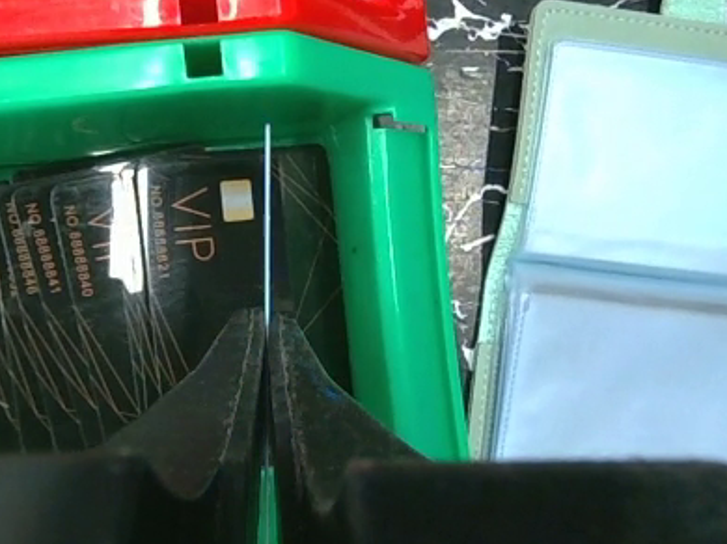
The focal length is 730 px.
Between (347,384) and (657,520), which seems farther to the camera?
(347,384)

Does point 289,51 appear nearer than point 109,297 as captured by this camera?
Yes

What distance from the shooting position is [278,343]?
0.12 metres

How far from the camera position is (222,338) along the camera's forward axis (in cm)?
12.3

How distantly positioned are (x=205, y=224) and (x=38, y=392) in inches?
2.52

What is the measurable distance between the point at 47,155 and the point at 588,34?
5.96 inches

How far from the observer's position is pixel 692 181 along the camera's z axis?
0.22 metres

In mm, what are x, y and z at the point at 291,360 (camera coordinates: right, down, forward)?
(-11, 13, 112)

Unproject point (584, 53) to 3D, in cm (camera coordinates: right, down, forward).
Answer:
(6.1, -6.1, 20.9)

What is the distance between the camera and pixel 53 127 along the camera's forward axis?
0.15 metres

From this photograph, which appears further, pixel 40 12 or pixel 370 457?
pixel 40 12

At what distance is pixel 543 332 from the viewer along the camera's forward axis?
0.708ft

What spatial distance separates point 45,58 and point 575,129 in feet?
0.47

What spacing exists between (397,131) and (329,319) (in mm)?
60

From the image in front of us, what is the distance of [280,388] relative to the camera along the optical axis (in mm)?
100

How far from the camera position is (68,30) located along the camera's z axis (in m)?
0.13

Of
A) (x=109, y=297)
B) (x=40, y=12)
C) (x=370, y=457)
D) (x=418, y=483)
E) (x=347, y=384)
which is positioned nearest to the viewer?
(x=418, y=483)

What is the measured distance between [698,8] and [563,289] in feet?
0.31

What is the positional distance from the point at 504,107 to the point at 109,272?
0.412 ft

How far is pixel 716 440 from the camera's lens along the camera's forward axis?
22.7 centimetres

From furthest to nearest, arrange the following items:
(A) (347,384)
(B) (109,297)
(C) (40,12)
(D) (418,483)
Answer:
(A) (347,384) > (B) (109,297) > (C) (40,12) > (D) (418,483)

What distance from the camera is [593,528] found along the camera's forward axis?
0.110ft

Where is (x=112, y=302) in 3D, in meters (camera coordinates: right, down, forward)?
(-0.067, 0.008, 0.191)
